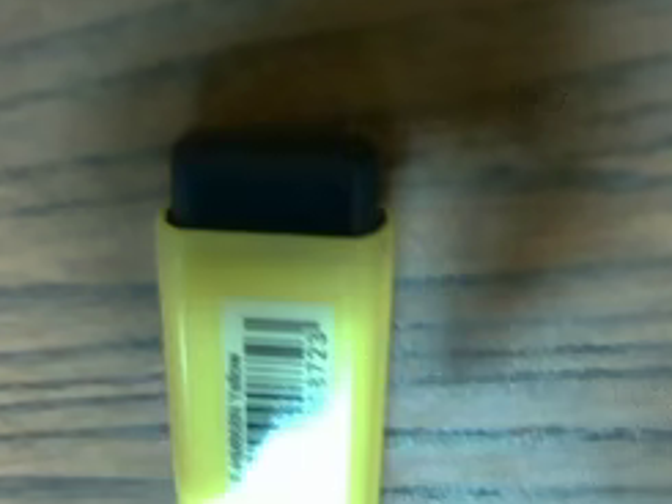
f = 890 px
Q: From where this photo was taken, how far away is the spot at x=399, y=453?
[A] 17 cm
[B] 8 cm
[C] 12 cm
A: C
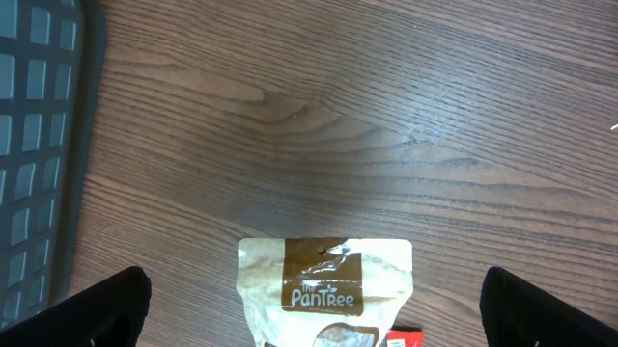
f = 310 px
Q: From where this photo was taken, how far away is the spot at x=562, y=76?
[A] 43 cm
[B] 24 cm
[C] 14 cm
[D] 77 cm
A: B
